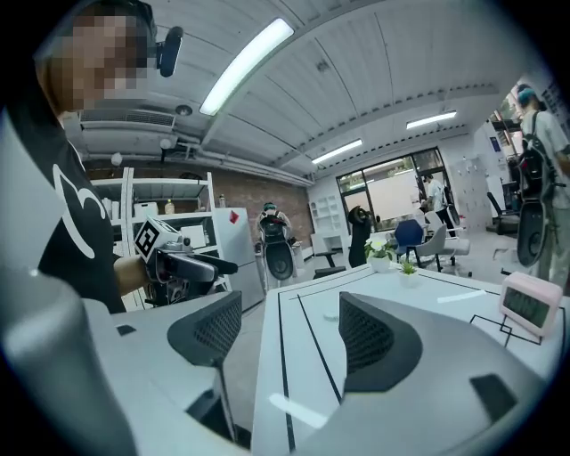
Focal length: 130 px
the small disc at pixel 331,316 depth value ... 313 millimetres
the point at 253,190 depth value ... 3053 millimetres
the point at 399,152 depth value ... 2982 millimetres
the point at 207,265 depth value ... 188 millimetres
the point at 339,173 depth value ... 4180 millimetres
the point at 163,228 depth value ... 201 millimetres
